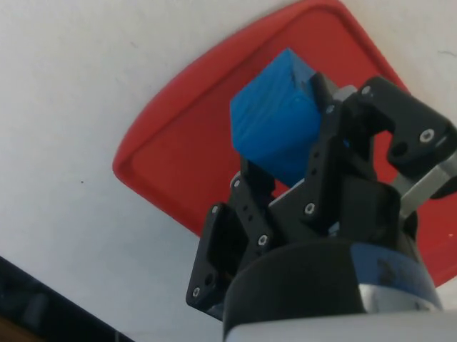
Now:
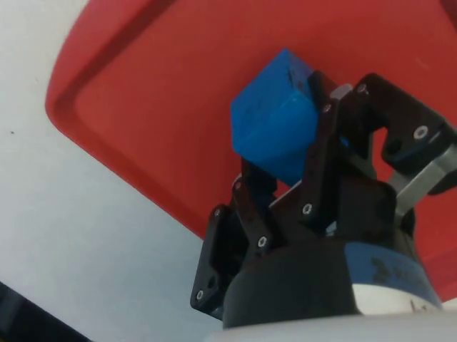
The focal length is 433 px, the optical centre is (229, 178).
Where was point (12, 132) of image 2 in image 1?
[82, 182]
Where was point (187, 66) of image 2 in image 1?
[214, 135]
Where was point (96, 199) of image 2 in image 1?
[142, 225]
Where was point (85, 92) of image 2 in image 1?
[140, 153]
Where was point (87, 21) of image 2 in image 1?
[149, 116]
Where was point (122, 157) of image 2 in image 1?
[164, 195]
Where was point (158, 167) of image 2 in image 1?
[191, 201]
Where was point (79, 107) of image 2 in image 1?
[135, 163]
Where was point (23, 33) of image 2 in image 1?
[97, 116]
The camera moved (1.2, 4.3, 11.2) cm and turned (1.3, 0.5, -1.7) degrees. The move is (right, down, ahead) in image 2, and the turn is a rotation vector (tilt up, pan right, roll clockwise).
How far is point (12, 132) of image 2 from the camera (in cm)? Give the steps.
Match in image 1: (82, 182)
Lens distortion: small
Corrected for the turn = (82, 182) rotated by (-1.3, -0.5, 1.7) degrees = (78, 187)
Parallax in x = 78 - 12 = 66 px
Pixels from centre = 78 - 229 = -151 px
Depth = (focal length * move right - pixels from centre * move ahead) / parallax = (433 * 1.2 - (-151) * 11.2) / 66 = (519.6 - (-1691.2)) / 66 = 2210.8 / 66 = 33.5 cm
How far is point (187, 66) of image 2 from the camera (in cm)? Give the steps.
Match in image 1: (214, 135)
Lens distortion: small
Corrected for the turn = (214, 135) rotated by (-1.3, -0.5, 1.7) degrees = (211, 144)
Parallax in y = 144 - 66 = 78 px
Pixels from centre = 144 - 178 = -34 px
Depth = (focal length * move down - pixels from centre * move ahead) / parallax = (433 * 4.3 - (-34) * 11.2) / 78 = (1861.9 - (-380.8)) / 78 = 2242.7 / 78 = 28.8 cm
